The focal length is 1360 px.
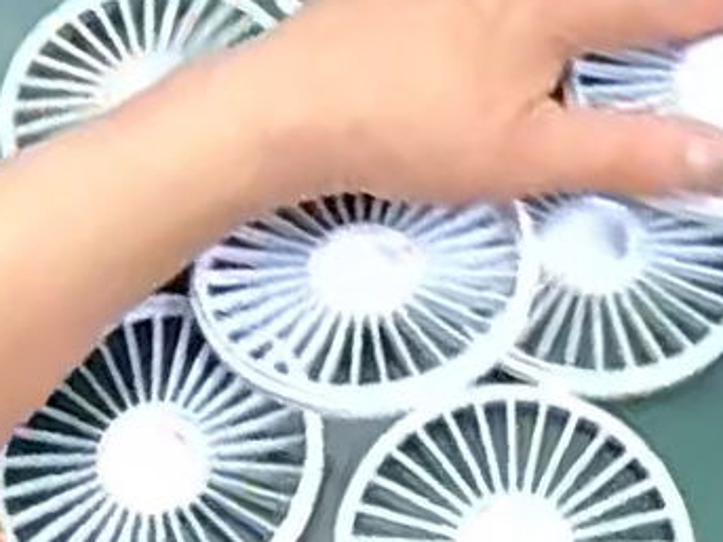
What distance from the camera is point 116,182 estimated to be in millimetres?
314

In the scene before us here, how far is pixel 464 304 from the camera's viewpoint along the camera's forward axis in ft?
1.185

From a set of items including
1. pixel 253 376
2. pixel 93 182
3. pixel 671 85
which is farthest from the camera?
pixel 671 85

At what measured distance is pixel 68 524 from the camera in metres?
0.354

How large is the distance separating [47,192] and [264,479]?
0.096 m

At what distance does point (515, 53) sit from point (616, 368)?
0.086m

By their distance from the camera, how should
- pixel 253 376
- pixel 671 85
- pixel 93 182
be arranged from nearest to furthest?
pixel 93 182 → pixel 253 376 → pixel 671 85

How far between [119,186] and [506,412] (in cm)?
11.7

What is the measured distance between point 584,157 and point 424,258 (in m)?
0.049

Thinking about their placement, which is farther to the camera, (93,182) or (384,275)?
(384,275)

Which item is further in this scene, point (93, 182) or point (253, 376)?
point (253, 376)

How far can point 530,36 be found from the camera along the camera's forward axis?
0.354 metres

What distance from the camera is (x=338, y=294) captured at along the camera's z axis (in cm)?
35.8

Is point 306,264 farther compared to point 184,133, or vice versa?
point 306,264

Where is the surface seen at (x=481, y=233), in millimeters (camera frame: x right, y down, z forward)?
(32, -10, 366)

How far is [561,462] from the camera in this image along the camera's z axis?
0.349m

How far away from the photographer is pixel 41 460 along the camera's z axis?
0.360m

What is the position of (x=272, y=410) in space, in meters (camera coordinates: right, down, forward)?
(-0.024, 0.037, 0.361)

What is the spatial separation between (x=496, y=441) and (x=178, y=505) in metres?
0.085

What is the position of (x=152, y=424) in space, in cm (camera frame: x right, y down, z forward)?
(-5.6, 4.1, 36.3)

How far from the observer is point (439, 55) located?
1.114 ft

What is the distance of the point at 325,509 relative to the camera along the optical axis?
1.140 feet

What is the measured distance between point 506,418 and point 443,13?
0.105 meters
